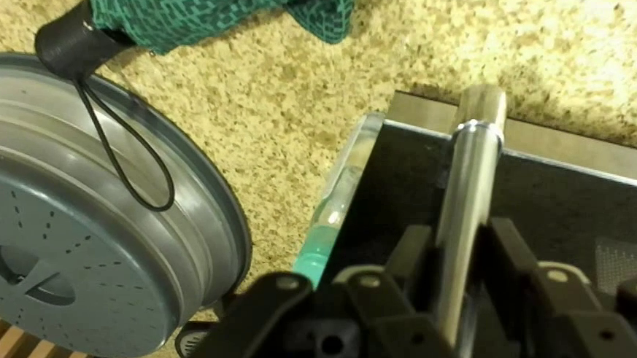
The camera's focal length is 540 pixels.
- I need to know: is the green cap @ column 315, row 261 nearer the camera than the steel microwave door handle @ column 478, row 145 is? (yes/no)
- no
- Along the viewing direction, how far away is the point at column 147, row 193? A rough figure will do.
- approx. 36 centimeters
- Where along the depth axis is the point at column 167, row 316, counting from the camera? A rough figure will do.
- approx. 38 centimeters
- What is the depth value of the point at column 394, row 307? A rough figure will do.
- approx. 11 centimeters
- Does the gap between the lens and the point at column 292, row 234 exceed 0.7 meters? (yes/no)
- no
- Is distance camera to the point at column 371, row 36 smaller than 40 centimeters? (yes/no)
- yes
